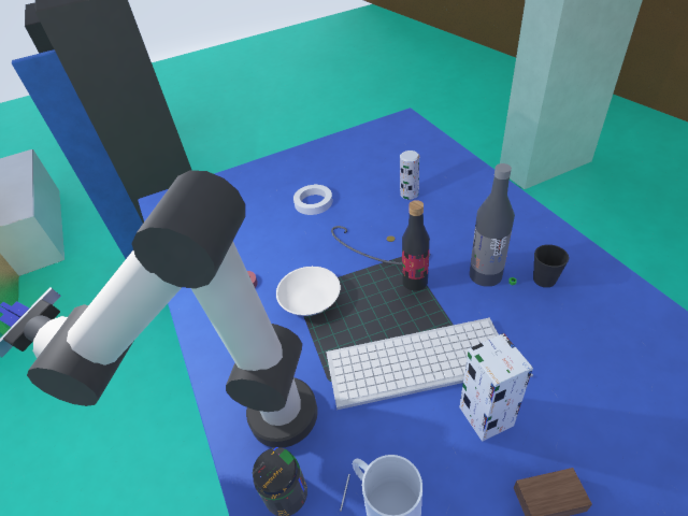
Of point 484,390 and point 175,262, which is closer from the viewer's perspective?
point 175,262

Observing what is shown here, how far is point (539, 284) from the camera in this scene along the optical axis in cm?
108.9

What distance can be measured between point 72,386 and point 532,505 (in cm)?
70.3

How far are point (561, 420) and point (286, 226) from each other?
0.818m

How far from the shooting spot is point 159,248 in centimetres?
55.0

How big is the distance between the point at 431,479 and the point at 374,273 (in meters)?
0.496

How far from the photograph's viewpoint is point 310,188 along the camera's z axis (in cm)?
140.4

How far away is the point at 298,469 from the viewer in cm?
75.7

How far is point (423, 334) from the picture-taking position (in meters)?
1.005

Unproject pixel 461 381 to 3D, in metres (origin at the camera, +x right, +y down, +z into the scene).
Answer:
(0.229, 0.239, 0.929)

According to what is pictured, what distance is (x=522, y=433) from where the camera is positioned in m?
0.855

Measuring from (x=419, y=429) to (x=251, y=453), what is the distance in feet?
1.027

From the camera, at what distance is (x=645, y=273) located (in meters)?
2.242

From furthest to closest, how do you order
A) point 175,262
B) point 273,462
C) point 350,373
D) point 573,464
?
point 350,373
point 573,464
point 273,462
point 175,262

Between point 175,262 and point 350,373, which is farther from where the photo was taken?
point 350,373

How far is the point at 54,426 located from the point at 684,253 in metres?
2.943

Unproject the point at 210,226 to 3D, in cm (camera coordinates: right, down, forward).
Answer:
(-15.5, -3.7, 55.4)

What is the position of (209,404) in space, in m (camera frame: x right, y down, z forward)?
(-0.270, 0.293, 0.956)

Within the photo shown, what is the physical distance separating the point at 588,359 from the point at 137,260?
33.30 inches

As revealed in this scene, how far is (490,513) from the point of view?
0.769m

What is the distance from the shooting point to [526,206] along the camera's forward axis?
1.292m

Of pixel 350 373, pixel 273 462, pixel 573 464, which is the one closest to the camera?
pixel 273 462

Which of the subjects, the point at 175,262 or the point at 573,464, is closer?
the point at 175,262
